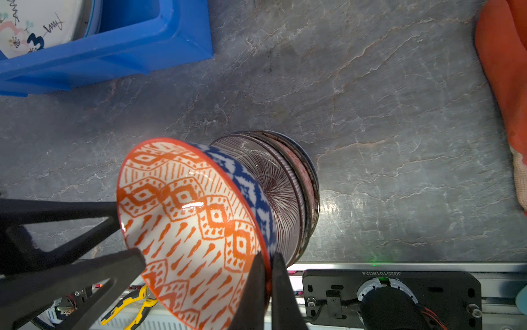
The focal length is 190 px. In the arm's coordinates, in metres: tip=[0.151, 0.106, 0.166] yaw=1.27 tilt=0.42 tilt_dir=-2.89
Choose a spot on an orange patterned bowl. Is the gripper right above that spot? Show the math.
Orange patterned bowl: pixel (187, 220)
Where the gripper would land: (291, 186)
Offset right in the image ≈ -0.074 m
Offset up in the image ≈ -0.003 m
Image right, in the arm's axes = (cos(yaw), sin(yaw)) = (cos(1.27), sin(1.27)) = (0.296, 0.955)
Image up, in the arm's axes = (-sin(yaw), cos(yaw)) = (-0.955, 0.296)
Move = offset right × image right + offset up × image up = -0.074 × (0.296, 0.955) + (-0.003) × (-0.955, 0.296) = (-0.019, -0.072) m
New position = tip + move = (0.151, 0.106) + (-0.019, -0.072) = (0.132, 0.034) m
Length of the move = √((-0.019)² + (-0.072)²) = 0.074 m
Lined up (within 0.02 m)? 0.074 ≥ 0.02, so no
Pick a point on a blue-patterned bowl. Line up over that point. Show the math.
Blue-patterned bowl: pixel (246, 182)
Where the gripper would land: (291, 186)
Offset right in the image ≈ -0.008 m
Offset up in the image ≈ 0.040 m
Image right, in the arm's axes = (cos(yaw), sin(yaw)) = (cos(1.27), sin(1.27)) = (0.296, 0.955)
Image up, in the arm's axes = (-sin(yaw), cos(yaw)) = (-0.955, 0.296)
Move = offset right × image right + offset up × image up = -0.008 × (0.296, 0.955) + 0.040 × (-0.955, 0.296) = (-0.041, 0.004) m
New position = tip + move = (0.151, 0.106) + (-0.041, 0.004) = (0.110, 0.110) m
Length of the move = √((-0.041)² + 0.004²) = 0.041 m
Lined up to begin with (within 0.02 m)? 0.041 ≥ 0.02, so no
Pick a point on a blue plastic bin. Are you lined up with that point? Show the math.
Blue plastic bin: pixel (154, 35)
Where the gripper would land: (291, 186)
Offset right in the image ≈ -0.107 m
Offset up in the image ≈ 0.140 m
Image right, in the arm's axes = (cos(yaw), sin(yaw)) = (cos(1.27), sin(1.27)) = (0.296, 0.955)
Image up, in the arm's axes = (-sin(yaw), cos(yaw)) = (-0.955, 0.296)
Move = offset right × image right + offset up × image up = -0.107 × (0.296, 0.955) + 0.140 × (-0.955, 0.296) = (-0.165, -0.061) m
New position = tip + move = (0.151, 0.106) + (-0.165, -0.061) = (-0.014, 0.045) m
Length of the move = √((-0.165)² + (-0.061)²) = 0.176 m
Lined up (within 0.02 m)? 0.176 ≥ 0.02, so no
